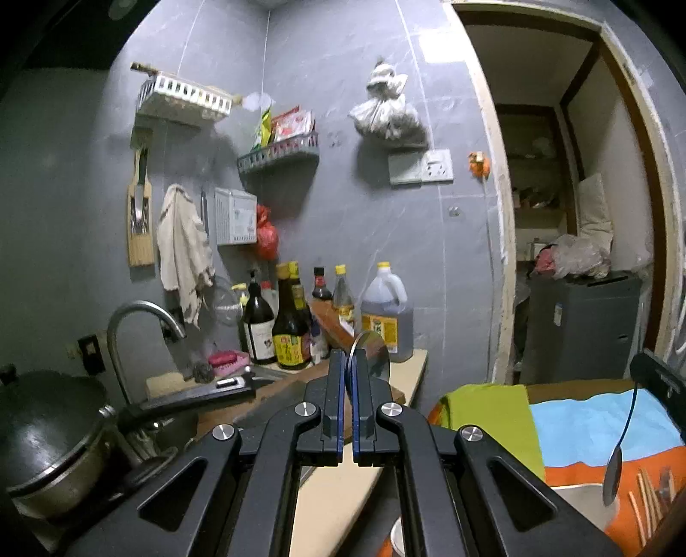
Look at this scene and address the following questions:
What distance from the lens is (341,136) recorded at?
2.300ft

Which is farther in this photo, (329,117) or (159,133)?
(329,117)

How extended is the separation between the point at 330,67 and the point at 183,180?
0.61m

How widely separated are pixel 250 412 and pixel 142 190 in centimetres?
54.8

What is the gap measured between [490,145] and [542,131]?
62.36 inches

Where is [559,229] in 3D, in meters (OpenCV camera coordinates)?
(1.605, -0.447, 1.438)

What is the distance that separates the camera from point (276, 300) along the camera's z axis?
2.503 feet

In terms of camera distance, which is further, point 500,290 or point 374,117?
point 500,290

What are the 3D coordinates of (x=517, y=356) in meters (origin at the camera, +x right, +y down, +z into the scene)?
(1.135, 0.442, 1.416)

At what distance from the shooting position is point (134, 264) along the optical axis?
44.9 centimetres

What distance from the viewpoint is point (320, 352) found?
26.25 inches

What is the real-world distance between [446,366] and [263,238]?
663 millimetres

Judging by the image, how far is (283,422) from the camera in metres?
0.07

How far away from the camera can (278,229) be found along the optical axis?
840mm

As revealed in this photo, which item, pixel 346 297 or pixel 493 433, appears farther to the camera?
pixel 346 297

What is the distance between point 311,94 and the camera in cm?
71.0

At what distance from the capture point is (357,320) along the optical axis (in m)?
0.77

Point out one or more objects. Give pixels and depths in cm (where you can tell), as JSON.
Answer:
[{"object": "pot", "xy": [46, 433]}, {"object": "tap", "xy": [112, 341]}, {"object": "white bowl", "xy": [588, 497]}, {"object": "oil jug", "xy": [386, 312], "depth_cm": 64.5}, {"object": "silver spoon", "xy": [372, 352]}]
